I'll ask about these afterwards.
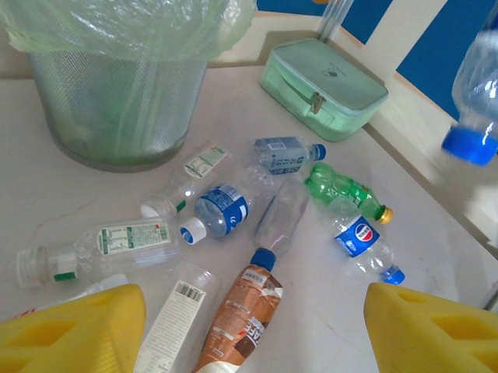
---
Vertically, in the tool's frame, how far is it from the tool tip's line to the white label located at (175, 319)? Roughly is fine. down 18 centimetres
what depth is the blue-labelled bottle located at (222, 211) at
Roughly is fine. 40 centimetres
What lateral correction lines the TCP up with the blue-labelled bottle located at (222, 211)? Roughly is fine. left 4 centimetres
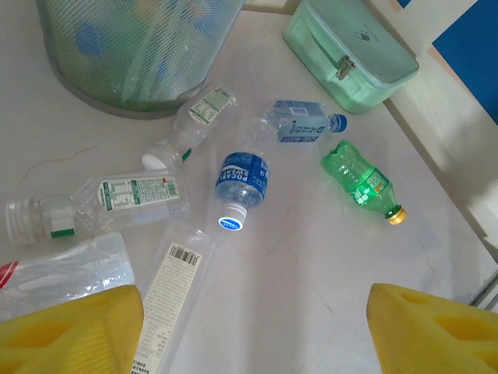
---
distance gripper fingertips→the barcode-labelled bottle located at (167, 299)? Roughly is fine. 20 centimetres
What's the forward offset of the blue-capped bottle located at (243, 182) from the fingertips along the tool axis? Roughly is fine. 26 centimetres
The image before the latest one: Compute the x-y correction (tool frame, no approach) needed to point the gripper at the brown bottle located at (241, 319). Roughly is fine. left 1 centimetre, down 19 centimetres
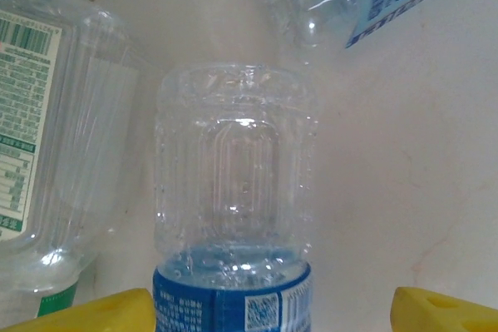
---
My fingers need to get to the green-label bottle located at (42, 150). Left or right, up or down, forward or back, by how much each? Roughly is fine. left 8 centimetres, up 3 centimetres, forward 3 centimetres
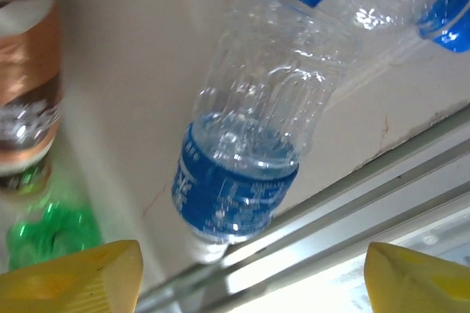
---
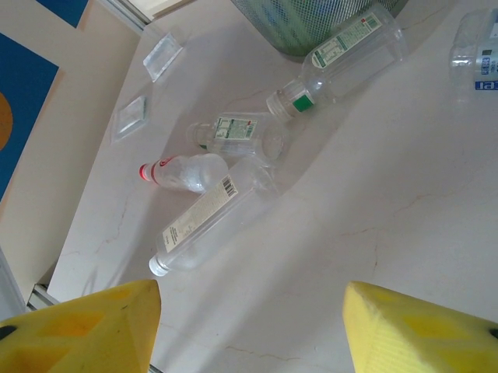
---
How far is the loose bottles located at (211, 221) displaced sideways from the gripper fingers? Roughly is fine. left 5 centimetres
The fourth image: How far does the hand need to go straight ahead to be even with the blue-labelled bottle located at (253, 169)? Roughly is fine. 6 centimetres
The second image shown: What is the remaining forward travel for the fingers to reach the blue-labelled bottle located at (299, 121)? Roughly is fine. 40 centimetres
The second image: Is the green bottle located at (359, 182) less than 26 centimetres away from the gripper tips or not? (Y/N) N
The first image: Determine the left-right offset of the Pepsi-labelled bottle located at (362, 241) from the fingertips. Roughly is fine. right 17 centimetres
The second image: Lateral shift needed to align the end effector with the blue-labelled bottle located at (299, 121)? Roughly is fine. right 7 centimetres
